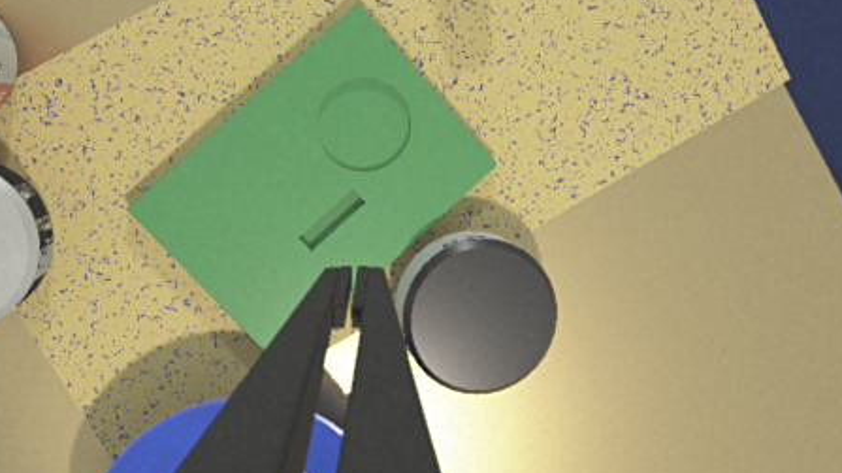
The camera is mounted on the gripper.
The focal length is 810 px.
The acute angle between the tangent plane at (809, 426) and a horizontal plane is 0°.
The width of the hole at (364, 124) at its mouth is 5.1 centimeters.
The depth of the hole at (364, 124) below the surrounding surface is 0.3 centimeters.
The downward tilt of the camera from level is 76°.
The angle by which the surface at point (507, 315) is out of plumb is 90°.
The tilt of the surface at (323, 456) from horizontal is 45°.
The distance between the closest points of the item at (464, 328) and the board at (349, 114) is 0.7 centimeters.
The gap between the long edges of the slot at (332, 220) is 1.0 centimeters.
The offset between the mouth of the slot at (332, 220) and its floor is 0.6 centimeters.
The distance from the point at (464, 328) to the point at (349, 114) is 13.0 centimeters.
